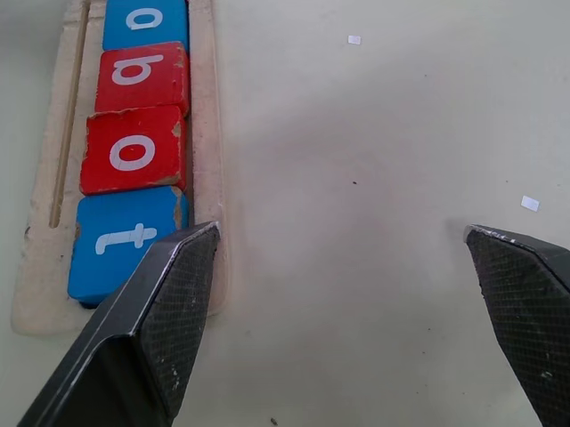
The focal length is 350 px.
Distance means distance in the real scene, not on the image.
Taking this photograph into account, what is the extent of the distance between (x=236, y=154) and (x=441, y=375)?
9.5 centimetres

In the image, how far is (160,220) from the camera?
0.335 feet

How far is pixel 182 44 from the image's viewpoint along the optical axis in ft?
0.45

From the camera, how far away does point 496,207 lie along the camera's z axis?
0.12m

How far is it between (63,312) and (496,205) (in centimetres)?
14.4

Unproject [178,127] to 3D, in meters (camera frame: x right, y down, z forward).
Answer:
(-0.034, -0.028, 0.116)

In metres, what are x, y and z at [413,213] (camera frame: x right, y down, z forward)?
(0.046, 0.000, 0.122)

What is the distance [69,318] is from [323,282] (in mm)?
75

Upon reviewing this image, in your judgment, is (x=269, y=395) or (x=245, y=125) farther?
(x=245, y=125)

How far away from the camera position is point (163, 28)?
0.457 ft

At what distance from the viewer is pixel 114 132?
11.4 cm

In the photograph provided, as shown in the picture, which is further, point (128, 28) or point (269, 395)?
point (128, 28)

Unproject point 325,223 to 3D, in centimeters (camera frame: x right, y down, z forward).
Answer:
(1.5, 0.4, 11.8)

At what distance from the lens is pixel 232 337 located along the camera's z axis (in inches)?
3.97

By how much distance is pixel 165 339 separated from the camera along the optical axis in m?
0.07

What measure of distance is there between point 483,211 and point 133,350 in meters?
0.12

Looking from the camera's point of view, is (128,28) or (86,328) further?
(128,28)

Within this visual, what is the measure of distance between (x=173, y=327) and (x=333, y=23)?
0.492 feet

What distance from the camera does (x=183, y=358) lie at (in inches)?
2.90

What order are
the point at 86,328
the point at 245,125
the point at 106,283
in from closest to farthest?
1. the point at 86,328
2. the point at 106,283
3. the point at 245,125

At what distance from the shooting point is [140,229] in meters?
0.10

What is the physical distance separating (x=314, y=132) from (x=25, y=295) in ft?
0.35

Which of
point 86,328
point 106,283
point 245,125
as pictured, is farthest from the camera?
point 245,125
